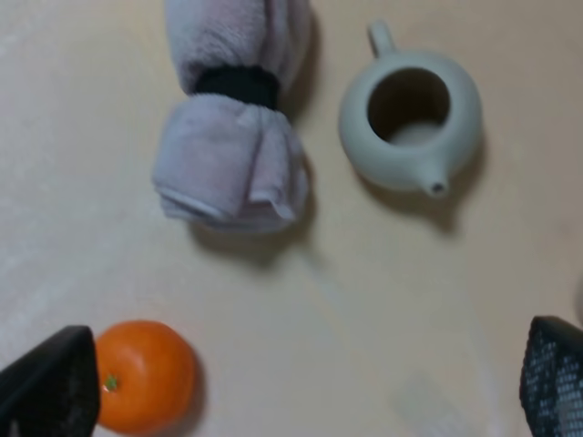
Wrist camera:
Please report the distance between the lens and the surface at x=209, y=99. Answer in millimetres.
302 millimetres
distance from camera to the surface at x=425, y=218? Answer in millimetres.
356 millimetres
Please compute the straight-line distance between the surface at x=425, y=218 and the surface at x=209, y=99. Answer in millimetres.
155 millimetres
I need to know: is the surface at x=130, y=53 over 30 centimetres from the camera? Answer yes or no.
yes
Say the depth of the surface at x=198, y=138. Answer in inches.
11.6 inches
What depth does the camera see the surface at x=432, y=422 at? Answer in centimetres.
34.5 centimetres
